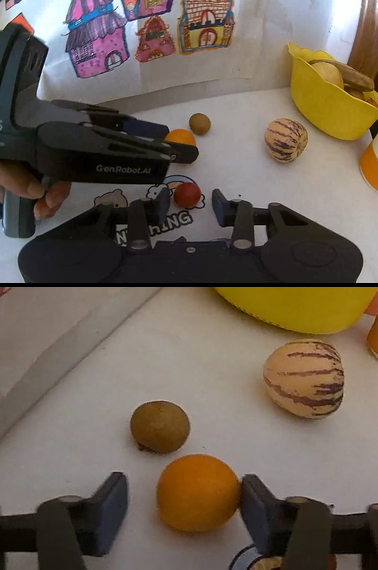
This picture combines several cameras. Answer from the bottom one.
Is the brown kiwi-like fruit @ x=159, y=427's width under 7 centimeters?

yes

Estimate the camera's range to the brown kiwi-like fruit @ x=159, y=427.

I'd say 18.4 centimeters.

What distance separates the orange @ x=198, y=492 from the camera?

Estimated at 14.8 centimeters.

